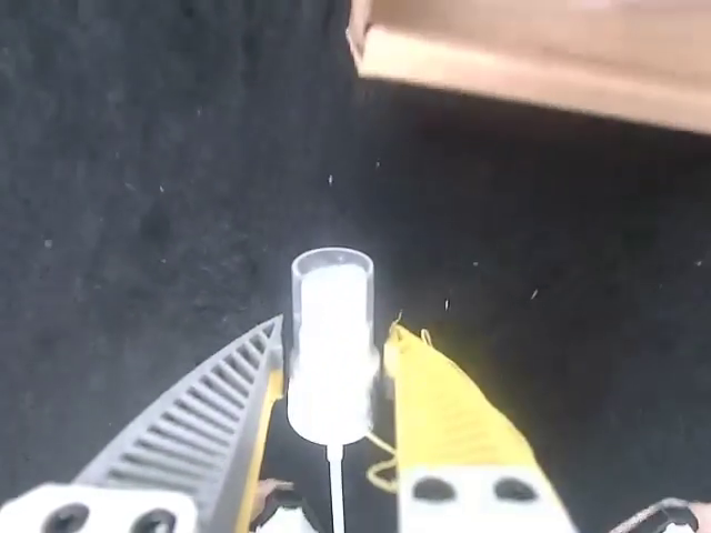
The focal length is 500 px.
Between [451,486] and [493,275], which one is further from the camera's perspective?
[493,275]

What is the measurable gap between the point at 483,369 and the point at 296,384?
8.7 cm

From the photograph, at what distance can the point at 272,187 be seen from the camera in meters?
0.15

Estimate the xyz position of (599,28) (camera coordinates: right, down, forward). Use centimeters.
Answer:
(7.0, -6.3, 13.8)

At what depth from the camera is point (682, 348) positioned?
0.18 m

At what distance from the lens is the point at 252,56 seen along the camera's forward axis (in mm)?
139

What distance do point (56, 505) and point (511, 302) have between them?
0.14m

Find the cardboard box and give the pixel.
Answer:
[533,56]

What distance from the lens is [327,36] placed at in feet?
0.45

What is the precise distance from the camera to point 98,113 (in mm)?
144

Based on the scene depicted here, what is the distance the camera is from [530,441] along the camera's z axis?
20.0cm

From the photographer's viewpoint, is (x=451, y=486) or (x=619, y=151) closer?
(x=451, y=486)

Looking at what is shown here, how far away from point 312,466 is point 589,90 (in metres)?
0.17

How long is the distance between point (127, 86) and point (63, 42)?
1.9 centimetres

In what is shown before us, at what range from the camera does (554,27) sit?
0.14 meters

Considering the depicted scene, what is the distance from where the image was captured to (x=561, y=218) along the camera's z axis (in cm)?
16.2

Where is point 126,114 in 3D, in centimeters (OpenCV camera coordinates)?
(-6.1, -4.1, 14.4)
